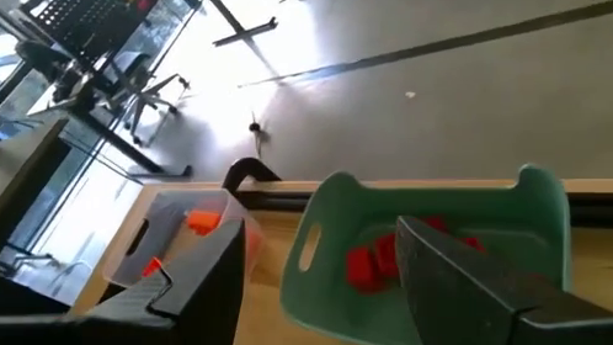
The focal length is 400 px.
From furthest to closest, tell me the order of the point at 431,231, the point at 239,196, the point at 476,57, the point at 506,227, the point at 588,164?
the point at 476,57, the point at 588,164, the point at 239,196, the point at 506,227, the point at 431,231

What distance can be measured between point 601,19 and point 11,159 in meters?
1.922

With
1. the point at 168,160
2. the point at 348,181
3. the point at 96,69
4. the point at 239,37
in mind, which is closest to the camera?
the point at 348,181

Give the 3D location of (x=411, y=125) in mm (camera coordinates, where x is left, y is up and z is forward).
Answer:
(-436, 198, 1685)

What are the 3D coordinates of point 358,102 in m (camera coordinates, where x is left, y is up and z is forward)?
(-0.253, 0.340, 1.965)

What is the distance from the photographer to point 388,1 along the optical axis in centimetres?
237.0

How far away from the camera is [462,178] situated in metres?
1.398

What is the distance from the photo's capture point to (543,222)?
31.6 centimetres

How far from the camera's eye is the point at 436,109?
1655 millimetres

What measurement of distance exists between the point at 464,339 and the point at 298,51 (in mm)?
2698

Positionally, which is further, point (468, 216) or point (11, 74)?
point (11, 74)

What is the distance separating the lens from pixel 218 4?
3.197 meters

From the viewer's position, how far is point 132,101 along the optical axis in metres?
3.313

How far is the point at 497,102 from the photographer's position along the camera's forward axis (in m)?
1.506

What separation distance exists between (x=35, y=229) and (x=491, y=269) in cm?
378.0

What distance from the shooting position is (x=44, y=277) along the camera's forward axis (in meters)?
2.682

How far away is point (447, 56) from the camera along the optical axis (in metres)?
1.808

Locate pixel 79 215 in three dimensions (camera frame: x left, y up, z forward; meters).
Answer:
(1.765, -0.330, 3.012)

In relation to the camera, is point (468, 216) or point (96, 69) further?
point (96, 69)

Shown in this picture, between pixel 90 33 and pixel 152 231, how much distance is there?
6.072ft

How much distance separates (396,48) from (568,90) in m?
0.875

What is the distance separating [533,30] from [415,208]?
5.207 ft

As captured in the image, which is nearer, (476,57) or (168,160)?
(476,57)
